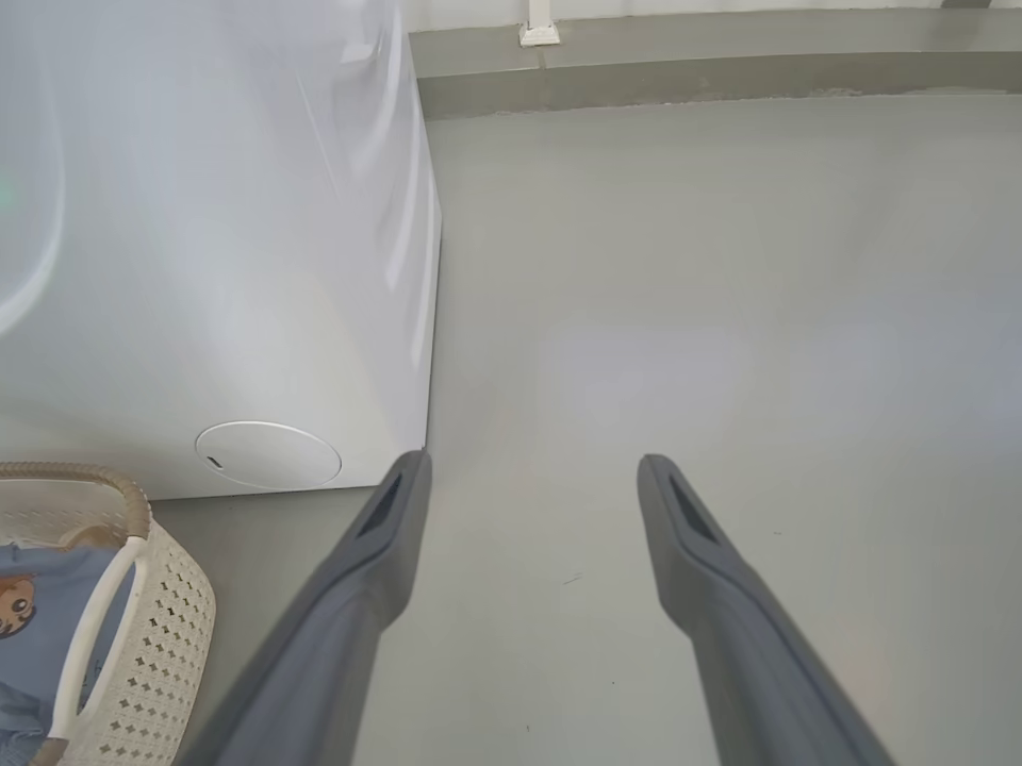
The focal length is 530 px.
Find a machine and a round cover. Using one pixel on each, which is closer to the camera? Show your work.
Machine: at (209, 265), depth ~ 25.8 cm
Round cover: at (267, 454), depth ~ 40.4 cm
Depths: 25.8 < 40.4
Closer: machine
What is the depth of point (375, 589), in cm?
7.4
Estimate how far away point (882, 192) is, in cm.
71.5
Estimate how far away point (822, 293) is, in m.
0.60
